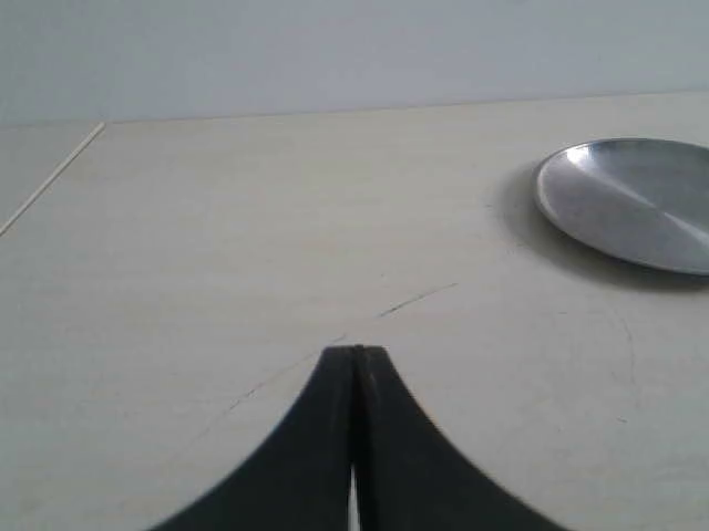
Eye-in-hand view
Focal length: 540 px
Compared with the jaws, is the plate at (630,200) on the left or the right? -> Right
The plate at (630,200): still ahead of the fingertips after they advance 33 inches in the direction they face? Write 1 for yes and 0 for no. -> 0
